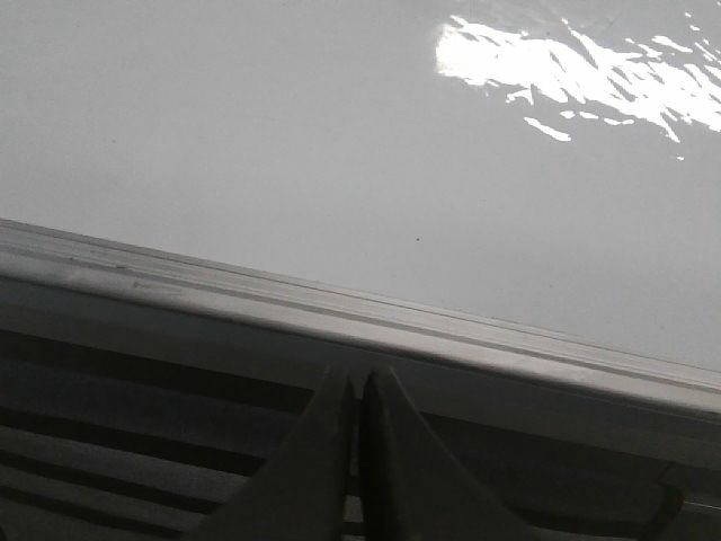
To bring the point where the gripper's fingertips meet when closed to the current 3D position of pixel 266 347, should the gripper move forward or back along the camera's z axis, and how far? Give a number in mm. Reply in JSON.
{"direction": "forward", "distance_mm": 77}

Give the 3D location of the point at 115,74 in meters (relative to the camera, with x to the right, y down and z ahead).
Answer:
(-0.090, -0.063, 0.204)

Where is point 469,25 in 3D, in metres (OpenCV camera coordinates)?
(0.041, -0.084, 0.212)

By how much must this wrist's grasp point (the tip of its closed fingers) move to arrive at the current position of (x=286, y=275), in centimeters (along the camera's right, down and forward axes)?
(-2.7, -2.3, 8.5)

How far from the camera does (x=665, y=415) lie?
198 millimetres

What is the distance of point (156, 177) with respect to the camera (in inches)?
7.95

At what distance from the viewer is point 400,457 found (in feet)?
0.260

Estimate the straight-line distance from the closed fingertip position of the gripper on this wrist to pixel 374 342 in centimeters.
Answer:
8.4

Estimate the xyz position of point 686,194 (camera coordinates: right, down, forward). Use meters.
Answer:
(0.122, -0.020, 0.211)

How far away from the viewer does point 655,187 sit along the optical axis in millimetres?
211

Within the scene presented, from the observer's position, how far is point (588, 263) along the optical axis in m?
0.207

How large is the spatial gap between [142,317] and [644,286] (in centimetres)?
18.1

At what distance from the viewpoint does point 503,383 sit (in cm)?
19.7

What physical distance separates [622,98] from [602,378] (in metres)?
0.105

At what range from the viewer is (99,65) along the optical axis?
20.4 centimetres

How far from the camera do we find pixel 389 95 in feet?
0.684

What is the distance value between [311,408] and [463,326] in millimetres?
120

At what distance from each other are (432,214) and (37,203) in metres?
0.141

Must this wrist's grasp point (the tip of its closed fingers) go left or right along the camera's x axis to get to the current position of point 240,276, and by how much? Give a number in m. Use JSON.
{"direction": "left", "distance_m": 0.043}

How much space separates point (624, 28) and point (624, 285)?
9.8 cm

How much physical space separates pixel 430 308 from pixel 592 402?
6.5 centimetres

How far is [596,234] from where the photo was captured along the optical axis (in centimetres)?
20.8
